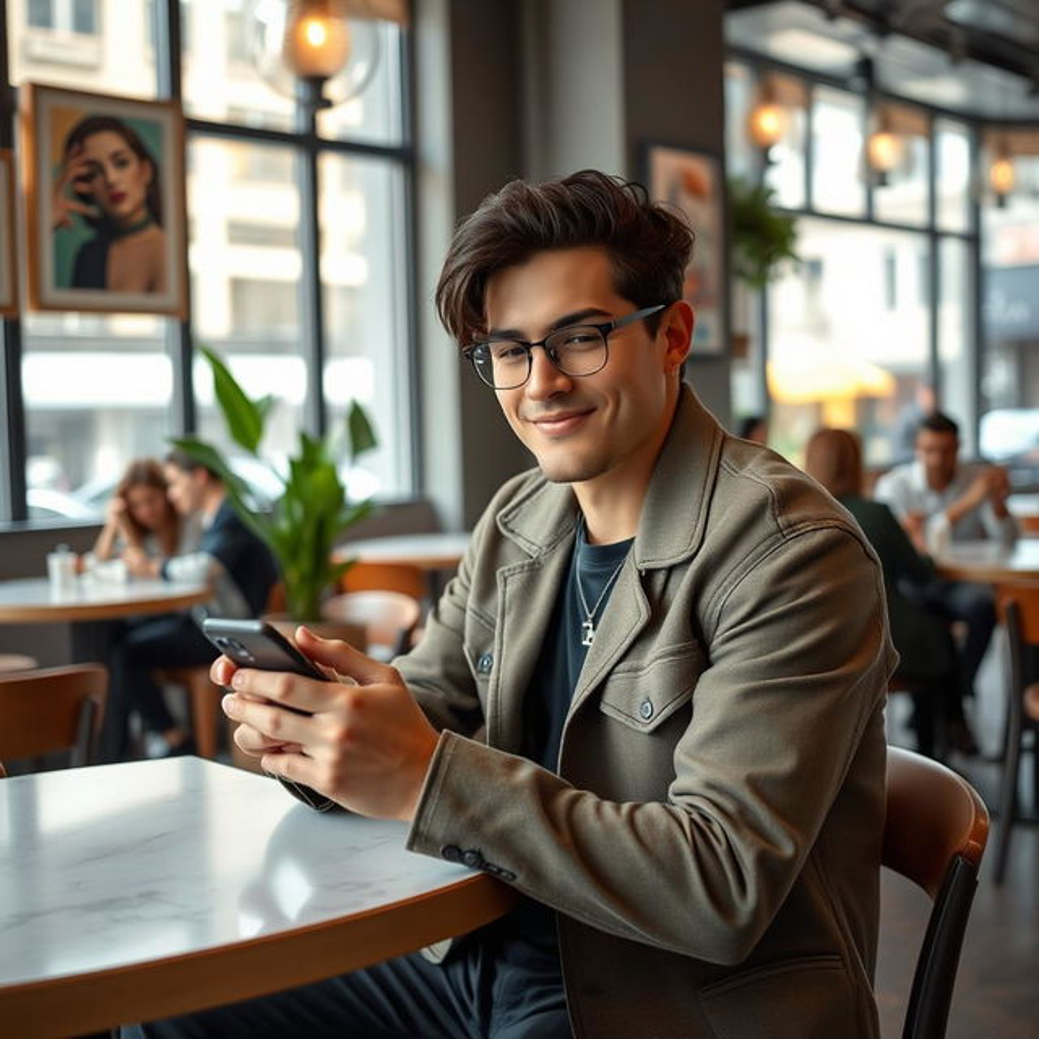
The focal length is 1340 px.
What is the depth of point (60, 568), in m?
4.39
